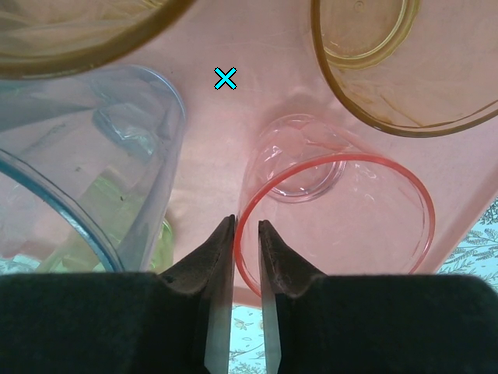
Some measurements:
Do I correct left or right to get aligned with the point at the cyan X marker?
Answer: Going by the photo, left.
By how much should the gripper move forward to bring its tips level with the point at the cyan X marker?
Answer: Still 8.3cm.
